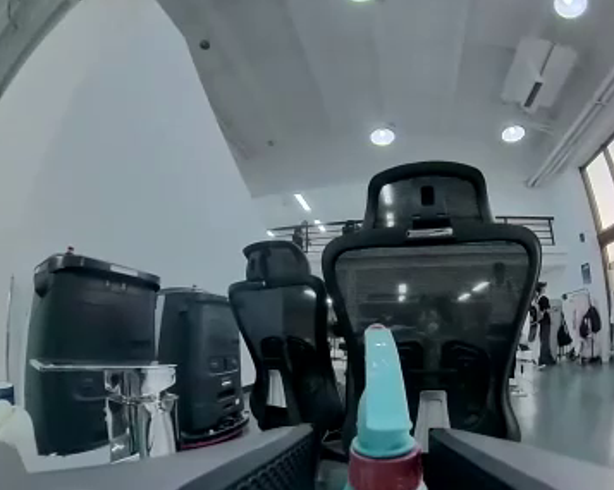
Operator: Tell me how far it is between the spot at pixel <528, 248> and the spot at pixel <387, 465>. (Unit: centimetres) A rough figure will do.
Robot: It comes to 58 cm.
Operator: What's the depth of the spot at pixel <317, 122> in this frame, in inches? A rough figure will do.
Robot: That's 228 in.
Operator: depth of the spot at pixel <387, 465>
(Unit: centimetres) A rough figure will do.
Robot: Maybe 7 cm.
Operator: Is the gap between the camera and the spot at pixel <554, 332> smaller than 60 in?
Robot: No.
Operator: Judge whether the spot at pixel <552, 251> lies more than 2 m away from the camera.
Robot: Yes.
